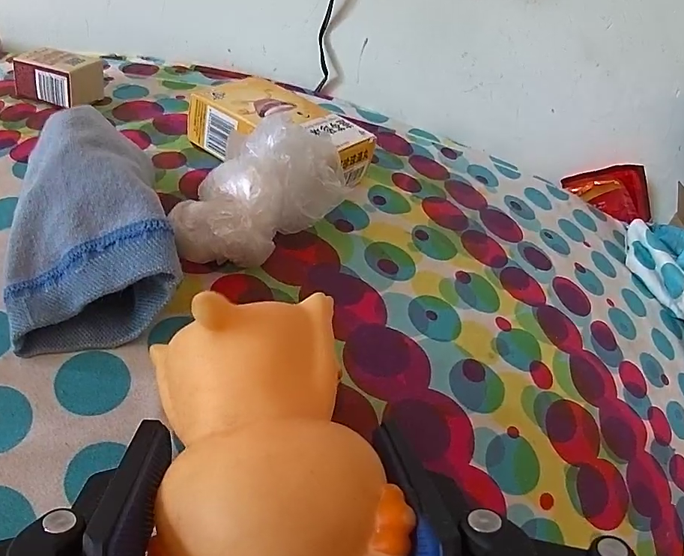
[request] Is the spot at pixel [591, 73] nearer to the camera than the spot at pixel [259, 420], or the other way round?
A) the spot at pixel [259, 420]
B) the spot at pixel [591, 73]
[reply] A) the spot at pixel [259, 420]
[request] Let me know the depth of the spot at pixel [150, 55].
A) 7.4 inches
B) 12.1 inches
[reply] B) 12.1 inches
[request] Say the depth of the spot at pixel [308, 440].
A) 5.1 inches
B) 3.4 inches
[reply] B) 3.4 inches
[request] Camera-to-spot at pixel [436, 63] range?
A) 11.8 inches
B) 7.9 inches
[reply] A) 11.8 inches
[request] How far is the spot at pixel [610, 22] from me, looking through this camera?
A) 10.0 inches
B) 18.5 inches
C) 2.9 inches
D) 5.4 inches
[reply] A) 10.0 inches
